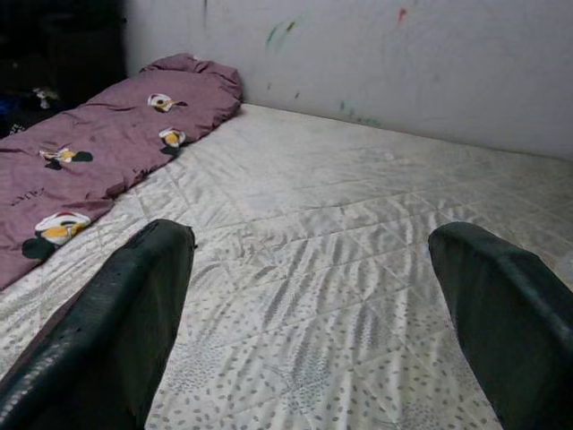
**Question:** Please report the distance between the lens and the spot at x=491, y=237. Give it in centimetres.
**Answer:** roughly 8.5 centimetres

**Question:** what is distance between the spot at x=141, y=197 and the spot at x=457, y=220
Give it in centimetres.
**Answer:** roughly 76.4 centimetres

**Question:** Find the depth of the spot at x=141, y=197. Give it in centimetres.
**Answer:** roughly 86.0 centimetres

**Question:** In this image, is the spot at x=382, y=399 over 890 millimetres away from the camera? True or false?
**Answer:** false

